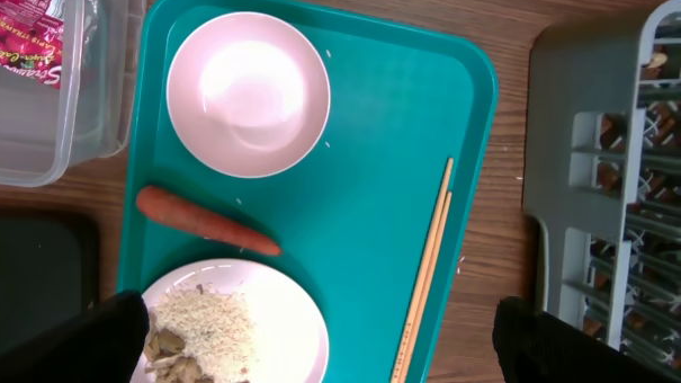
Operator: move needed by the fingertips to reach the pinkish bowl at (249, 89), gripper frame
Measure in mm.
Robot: 62 to the left, then 5 up, then 241 forward
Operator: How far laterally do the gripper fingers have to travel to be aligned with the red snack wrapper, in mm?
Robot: 229 to the left
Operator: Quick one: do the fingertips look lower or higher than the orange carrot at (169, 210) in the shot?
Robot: lower
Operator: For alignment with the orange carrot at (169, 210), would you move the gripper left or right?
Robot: left
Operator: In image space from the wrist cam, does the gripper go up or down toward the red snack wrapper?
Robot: up
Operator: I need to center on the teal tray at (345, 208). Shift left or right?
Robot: right
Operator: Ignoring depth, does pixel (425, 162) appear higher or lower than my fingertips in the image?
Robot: higher
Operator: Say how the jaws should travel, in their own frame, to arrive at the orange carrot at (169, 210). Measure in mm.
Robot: 125 to the left, then 80 down, then 187 forward
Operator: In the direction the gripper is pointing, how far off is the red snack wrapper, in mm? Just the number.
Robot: 226
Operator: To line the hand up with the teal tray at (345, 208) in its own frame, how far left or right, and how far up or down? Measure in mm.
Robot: 21 to the right, then 101 down
